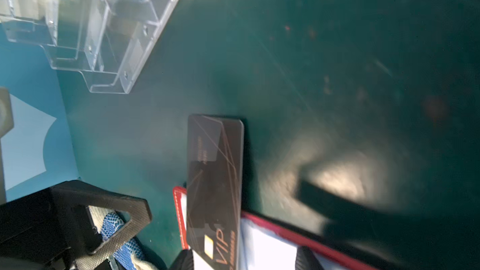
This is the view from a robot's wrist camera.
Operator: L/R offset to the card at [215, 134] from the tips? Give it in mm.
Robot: left by 17
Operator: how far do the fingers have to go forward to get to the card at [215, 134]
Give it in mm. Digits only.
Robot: 52
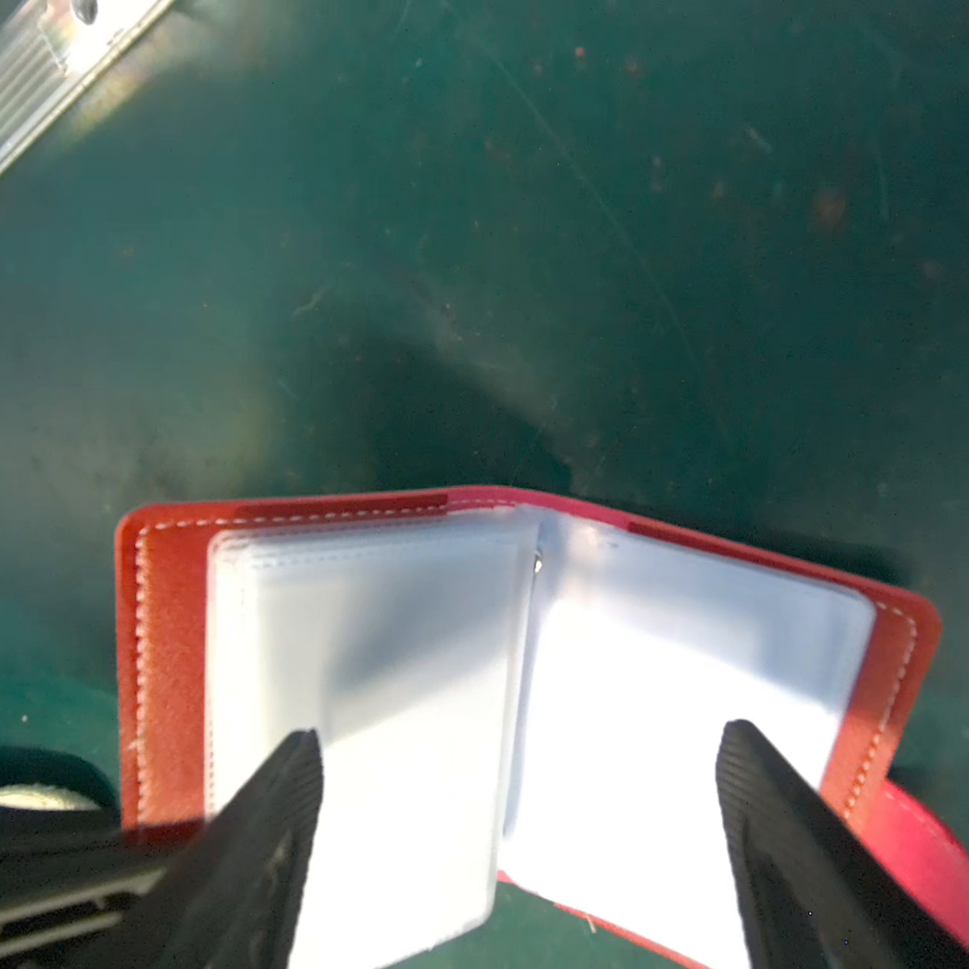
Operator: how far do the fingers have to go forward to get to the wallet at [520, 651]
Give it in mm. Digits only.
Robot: 21
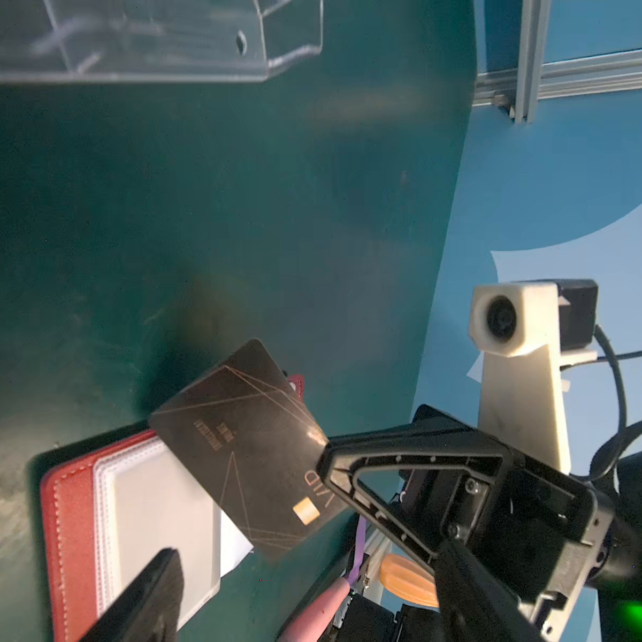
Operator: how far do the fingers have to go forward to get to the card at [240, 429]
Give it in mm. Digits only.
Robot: 51
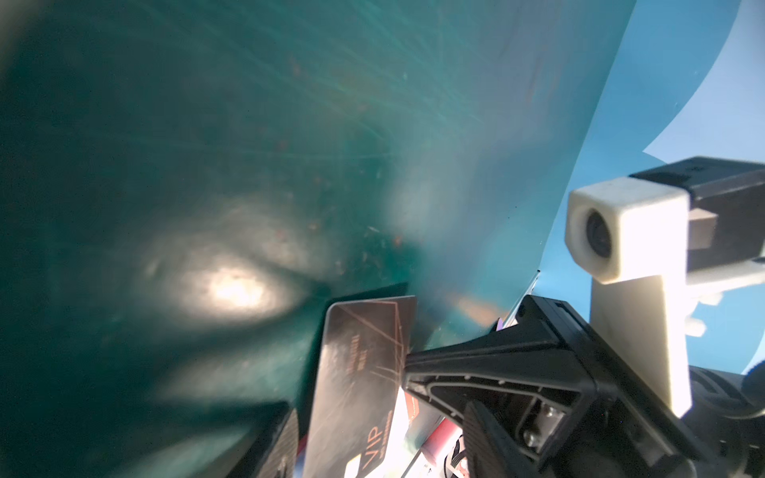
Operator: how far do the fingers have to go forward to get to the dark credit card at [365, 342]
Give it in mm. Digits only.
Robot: 19
